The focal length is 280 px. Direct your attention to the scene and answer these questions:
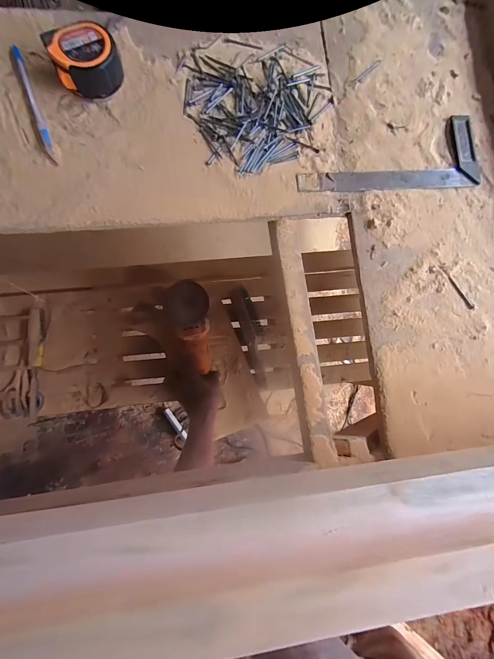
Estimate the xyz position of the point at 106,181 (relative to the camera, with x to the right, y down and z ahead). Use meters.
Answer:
(-0.175, -0.183, 0.352)

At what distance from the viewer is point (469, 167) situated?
0.391 metres

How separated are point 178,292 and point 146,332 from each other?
0.146 m

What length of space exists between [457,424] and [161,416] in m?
0.942

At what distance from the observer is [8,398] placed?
2.019ft

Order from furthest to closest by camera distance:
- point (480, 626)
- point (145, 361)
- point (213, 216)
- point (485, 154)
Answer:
point (480, 626)
point (145, 361)
point (485, 154)
point (213, 216)

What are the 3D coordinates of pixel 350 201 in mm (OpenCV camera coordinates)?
(137, -169, 376)

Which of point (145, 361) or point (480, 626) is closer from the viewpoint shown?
point (145, 361)

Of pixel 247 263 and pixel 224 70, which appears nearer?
pixel 224 70

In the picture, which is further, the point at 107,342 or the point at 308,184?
the point at 107,342

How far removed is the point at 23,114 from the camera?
35.0 centimetres

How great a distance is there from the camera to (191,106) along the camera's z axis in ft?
1.230

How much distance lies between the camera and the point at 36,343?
0.612 m

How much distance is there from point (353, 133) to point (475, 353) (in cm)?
33.5

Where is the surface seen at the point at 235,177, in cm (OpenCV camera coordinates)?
(-1.5, -19.6, 36.9)

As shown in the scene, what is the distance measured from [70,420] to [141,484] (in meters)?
0.882

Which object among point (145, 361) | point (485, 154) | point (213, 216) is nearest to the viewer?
point (213, 216)

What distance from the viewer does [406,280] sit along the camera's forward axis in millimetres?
367

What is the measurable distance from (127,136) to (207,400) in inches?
16.75

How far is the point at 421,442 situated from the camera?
13.42 inches

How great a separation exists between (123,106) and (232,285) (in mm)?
369

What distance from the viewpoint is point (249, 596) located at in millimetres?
201

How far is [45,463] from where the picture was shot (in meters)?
1.021
